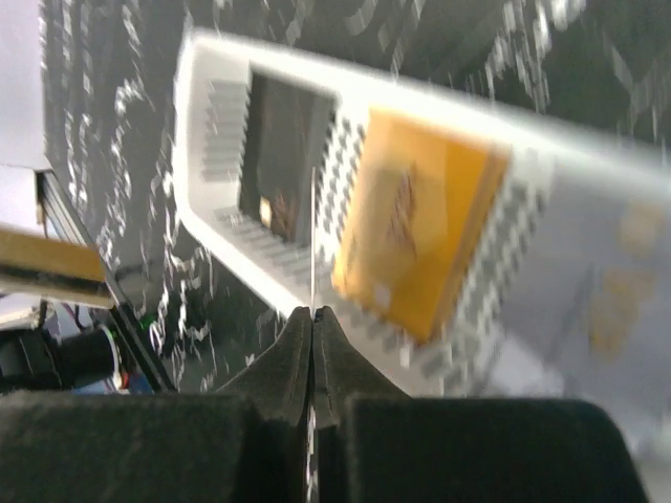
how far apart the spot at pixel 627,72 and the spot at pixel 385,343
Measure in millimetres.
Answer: I'd say 122 mm.
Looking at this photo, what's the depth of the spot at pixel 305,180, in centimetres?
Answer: Close to 23.2 cm.
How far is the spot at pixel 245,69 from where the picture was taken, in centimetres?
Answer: 24.7 cm from the camera.
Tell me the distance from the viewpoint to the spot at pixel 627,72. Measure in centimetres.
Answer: I'd say 13.6 cm.
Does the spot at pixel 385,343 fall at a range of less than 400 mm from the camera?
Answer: Yes
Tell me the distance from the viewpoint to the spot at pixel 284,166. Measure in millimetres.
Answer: Roughly 240 mm from the viewpoint.
